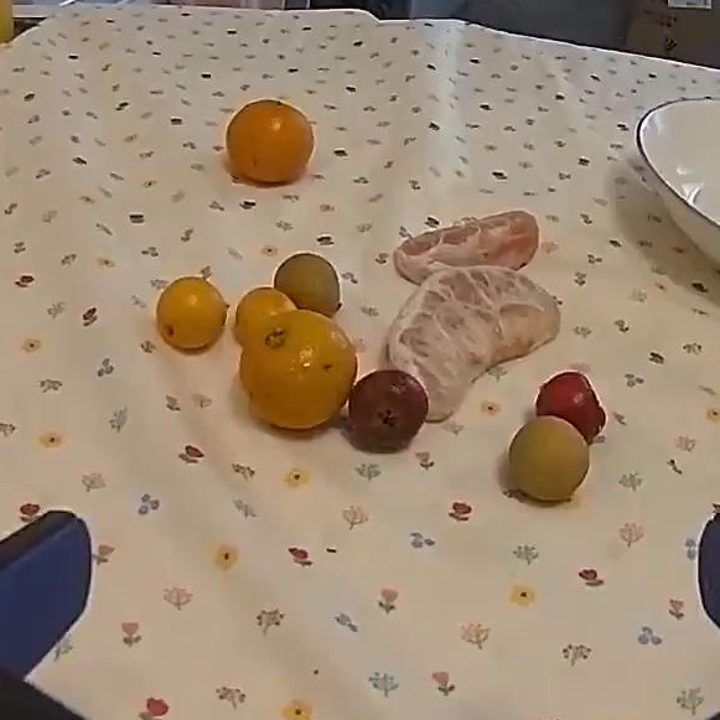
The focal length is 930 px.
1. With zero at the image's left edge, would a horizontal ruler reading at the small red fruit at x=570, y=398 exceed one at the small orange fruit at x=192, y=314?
yes
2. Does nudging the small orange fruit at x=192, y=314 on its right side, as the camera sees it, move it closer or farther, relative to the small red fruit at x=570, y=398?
farther
